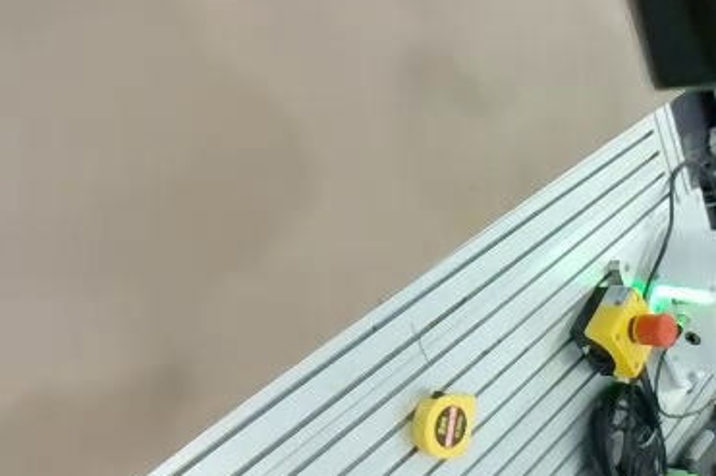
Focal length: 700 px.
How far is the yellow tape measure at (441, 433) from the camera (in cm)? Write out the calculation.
Real span ≈ 5.9 cm
Endpoints: (439, 457), (445, 394)
Span in pixels = √((445 − 439)² + (457 − 394)²) = 63 px
Distance from the camera = focal length × real span ÷ span in pixels = 700 × 5.9 ÷ 63 = 65.6 cm
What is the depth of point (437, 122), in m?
0.449
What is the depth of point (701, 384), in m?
0.998
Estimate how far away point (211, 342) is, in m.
0.352
